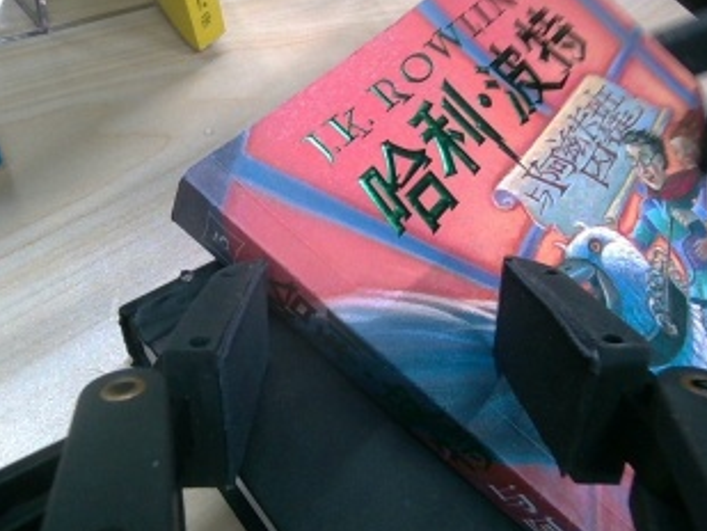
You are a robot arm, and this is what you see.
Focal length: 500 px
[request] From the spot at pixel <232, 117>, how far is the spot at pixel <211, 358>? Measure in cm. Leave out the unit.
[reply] 14.5
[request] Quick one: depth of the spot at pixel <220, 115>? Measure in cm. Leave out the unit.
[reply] 18.8
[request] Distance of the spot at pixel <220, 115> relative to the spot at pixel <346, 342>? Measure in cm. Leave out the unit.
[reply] 12.1
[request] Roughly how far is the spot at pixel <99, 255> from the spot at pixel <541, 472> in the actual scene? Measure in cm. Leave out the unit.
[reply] 13.1
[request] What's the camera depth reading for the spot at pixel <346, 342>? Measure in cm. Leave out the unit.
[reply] 10.5
